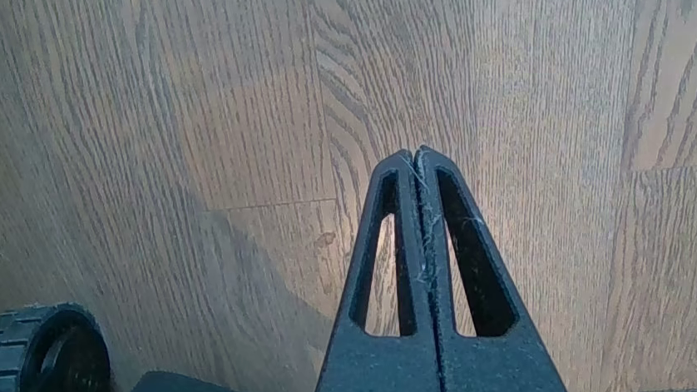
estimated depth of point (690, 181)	45.0 centimeters
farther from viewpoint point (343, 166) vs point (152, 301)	point (152, 301)
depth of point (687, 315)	50.6 centimeters
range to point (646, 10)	39.6 centimeters
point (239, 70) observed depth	43.6 centimeters
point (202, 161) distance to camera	47.1 centimeters
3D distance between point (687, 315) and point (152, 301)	52.5 centimeters
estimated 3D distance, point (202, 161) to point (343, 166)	12.3 centimeters
